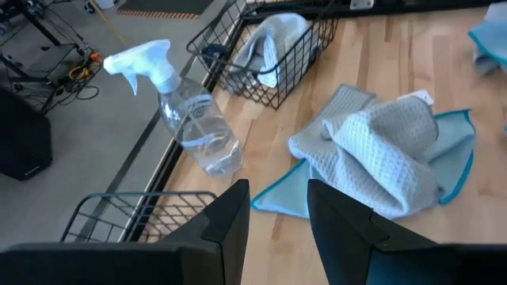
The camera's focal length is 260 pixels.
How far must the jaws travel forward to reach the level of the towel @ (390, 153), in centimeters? 17.9 centimeters
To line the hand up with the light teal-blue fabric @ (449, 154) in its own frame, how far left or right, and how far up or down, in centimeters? right 27.2 centimeters, then down 8.4 centimeters
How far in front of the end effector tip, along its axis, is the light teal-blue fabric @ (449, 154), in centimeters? 24.8 centimeters
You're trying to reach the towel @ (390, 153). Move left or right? right
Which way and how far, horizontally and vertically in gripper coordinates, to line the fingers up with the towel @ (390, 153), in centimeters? right 14.5 centimeters, then down 5.5 centimeters
